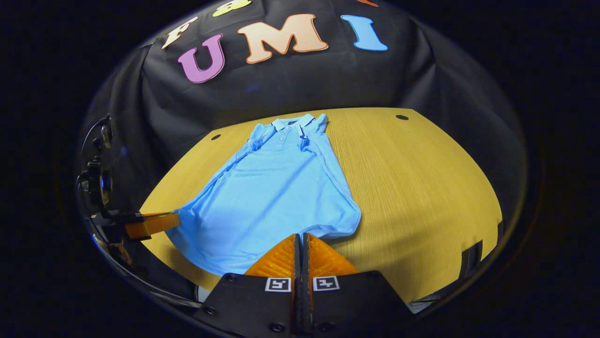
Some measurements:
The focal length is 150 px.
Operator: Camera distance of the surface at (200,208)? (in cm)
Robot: approximately 28.5 cm
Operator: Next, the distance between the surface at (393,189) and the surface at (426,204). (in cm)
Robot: approximately 7.9 cm
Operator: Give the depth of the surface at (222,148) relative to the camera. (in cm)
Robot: approximately 52.0 cm
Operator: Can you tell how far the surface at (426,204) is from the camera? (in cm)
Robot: approximately 19.6 cm
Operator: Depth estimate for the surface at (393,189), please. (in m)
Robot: approximately 0.243 m
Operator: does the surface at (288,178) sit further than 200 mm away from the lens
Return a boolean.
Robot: true
